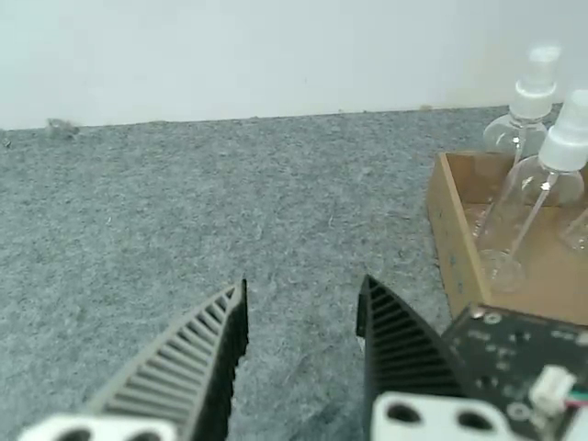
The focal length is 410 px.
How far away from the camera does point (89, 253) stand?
35.3 centimetres

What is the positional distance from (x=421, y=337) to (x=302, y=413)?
0.177 meters

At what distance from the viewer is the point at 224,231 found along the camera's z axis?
14.55 inches

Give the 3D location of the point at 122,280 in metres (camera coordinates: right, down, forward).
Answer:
(-0.134, 0.045, 0.329)

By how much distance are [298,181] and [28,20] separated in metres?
0.340

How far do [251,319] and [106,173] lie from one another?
25.0 centimetres

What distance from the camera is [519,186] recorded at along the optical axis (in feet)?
0.888

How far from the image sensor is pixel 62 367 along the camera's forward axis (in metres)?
0.277

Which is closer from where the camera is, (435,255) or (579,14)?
(435,255)

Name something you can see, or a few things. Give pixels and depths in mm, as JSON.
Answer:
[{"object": "wall", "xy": [276, 54], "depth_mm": 492}]

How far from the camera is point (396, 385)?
0.087 meters

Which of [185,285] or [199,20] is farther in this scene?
[199,20]

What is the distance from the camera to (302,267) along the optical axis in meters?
0.336

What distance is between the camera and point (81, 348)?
287 millimetres

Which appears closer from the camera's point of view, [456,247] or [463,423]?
[463,423]

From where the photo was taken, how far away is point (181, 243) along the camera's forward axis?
358 millimetres

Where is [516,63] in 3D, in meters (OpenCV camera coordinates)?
(0.274, -0.196, 0.509)

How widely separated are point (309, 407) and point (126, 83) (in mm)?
431
